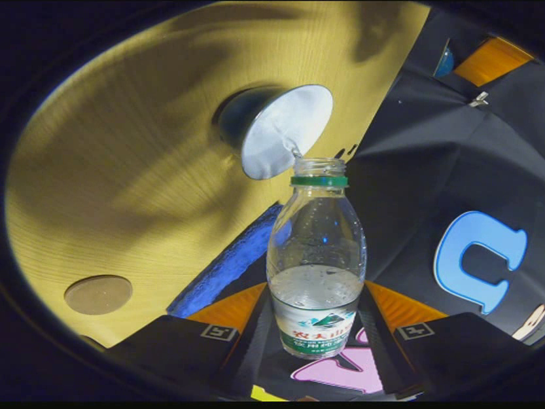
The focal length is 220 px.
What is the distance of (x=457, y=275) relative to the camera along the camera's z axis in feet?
1.233

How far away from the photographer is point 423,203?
1.613 ft

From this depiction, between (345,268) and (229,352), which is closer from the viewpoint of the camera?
(229,352)

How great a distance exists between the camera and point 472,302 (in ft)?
1.060

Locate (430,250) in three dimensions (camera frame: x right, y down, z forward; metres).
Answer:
(0.415, 0.131, 0.445)

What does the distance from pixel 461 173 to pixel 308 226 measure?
24.97 inches

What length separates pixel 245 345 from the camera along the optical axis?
0.071m

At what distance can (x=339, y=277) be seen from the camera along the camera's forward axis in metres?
0.103

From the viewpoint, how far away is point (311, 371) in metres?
0.333

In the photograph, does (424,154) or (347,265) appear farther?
(424,154)

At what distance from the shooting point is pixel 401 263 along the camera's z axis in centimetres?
47.9

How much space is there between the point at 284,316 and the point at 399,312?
6.8cm

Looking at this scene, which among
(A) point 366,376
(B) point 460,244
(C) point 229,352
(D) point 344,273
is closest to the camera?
(C) point 229,352

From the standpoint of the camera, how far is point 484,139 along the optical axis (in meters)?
0.401

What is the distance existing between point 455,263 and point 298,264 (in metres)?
0.550

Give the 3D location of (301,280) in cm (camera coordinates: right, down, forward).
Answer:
(1.5, 4.5, 10.6)

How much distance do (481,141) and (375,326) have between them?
74.9 centimetres
